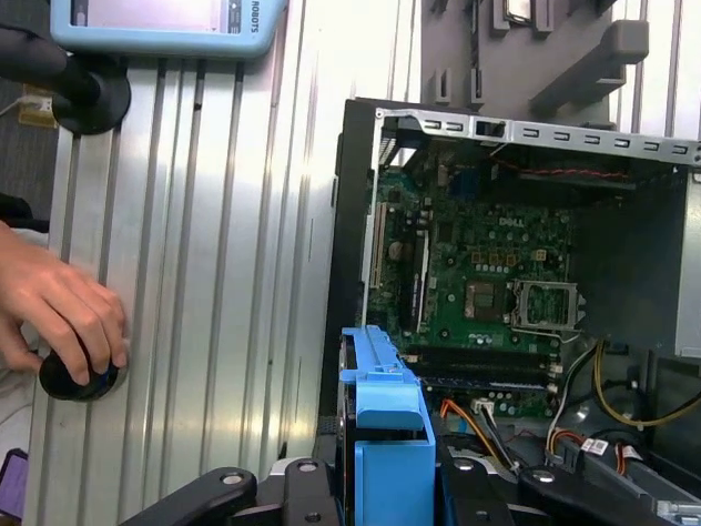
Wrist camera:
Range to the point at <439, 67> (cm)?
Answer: 47.0 centimetres
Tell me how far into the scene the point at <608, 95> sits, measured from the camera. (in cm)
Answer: 48.3 centimetres
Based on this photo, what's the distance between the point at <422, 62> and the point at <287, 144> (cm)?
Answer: 16.9 centimetres
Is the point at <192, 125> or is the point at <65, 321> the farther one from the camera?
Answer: the point at <192, 125>
